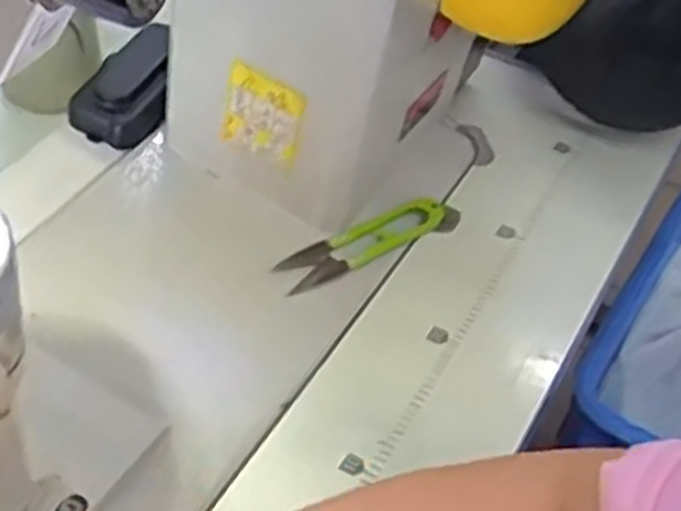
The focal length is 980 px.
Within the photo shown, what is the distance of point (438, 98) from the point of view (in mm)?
644

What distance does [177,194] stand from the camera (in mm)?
598

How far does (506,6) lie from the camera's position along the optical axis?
513mm

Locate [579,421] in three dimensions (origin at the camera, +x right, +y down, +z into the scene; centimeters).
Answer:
(17.4, 12.1, 71.2)

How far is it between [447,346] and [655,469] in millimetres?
183

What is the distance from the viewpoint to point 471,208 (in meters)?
0.622

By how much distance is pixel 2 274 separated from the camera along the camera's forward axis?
1.062 feet

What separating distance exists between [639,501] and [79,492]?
0.250 m

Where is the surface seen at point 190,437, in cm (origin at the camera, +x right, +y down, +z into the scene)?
(-7.6, 9.2, 49.4)

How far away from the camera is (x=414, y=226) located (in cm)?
60.2

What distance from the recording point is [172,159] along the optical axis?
601 mm

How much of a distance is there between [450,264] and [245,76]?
0.540ft

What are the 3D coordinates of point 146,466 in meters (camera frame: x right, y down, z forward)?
(-0.094, 0.103, 0.476)

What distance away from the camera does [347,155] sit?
25.53 inches

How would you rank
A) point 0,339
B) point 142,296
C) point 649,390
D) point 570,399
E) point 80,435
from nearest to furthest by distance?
point 0,339 < point 80,435 < point 142,296 < point 570,399 < point 649,390

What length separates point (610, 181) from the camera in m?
0.636

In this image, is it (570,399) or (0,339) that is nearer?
(0,339)

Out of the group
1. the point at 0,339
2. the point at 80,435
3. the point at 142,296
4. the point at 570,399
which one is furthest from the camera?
the point at 570,399

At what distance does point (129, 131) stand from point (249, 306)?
5.58 inches

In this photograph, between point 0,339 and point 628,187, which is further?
point 628,187

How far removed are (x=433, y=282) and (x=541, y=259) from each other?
0.244ft

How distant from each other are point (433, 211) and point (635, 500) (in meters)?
0.276

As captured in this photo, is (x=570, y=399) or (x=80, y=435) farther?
(x=570, y=399)
